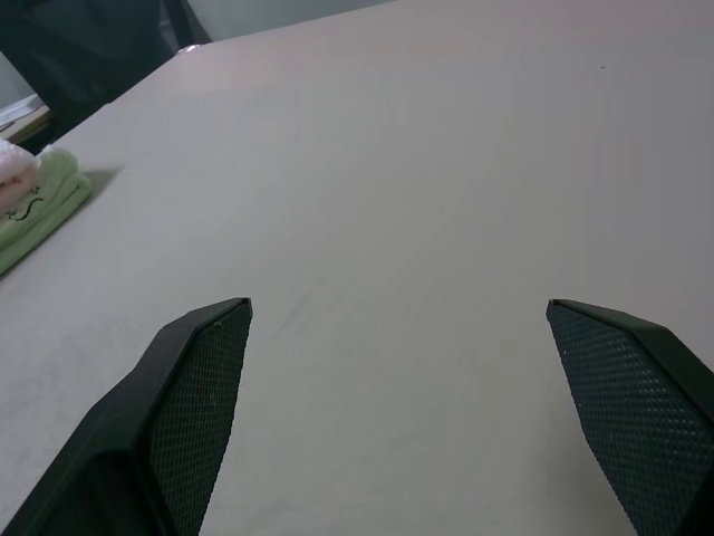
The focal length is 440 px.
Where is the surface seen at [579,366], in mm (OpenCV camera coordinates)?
(47, 20, 90)

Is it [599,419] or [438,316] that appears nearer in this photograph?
[599,419]

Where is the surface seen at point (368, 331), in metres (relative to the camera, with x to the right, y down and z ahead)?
(0.008, 0.029, 0.200)

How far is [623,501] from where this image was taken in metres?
0.075

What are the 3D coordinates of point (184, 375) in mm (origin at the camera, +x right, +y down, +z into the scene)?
(-25, 16, 66)

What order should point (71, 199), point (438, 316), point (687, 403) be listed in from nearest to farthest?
point (687, 403) < point (438, 316) < point (71, 199)

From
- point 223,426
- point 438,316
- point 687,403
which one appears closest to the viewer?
point 687,403

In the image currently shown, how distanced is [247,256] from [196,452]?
0.694 ft

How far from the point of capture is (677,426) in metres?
0.062

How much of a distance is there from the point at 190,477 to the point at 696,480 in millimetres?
73

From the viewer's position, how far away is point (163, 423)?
0.060 m

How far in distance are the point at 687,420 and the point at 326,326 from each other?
162 mm

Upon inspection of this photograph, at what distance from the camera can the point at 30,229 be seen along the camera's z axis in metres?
0.411

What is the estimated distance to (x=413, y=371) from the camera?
0.174 m

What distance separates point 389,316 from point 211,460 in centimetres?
13.4

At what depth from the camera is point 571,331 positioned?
0.093 meters

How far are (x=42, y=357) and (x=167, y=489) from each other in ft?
0.921

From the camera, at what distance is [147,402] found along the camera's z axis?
0.060m

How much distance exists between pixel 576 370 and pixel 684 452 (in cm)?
3.1

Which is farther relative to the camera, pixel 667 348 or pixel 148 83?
pixel 148 83

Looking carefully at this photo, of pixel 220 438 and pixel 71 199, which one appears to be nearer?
pixel 220 438

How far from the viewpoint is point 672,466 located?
2.51 inches

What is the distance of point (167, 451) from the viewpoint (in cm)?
6.1
